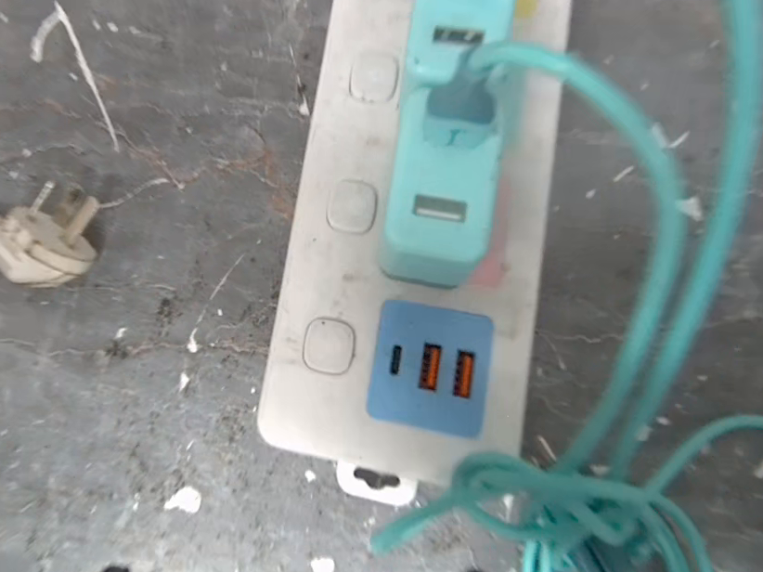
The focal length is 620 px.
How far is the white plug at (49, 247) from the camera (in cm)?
22.3
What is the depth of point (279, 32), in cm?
24.9
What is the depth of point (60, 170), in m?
0.252
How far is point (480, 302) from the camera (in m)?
0.190
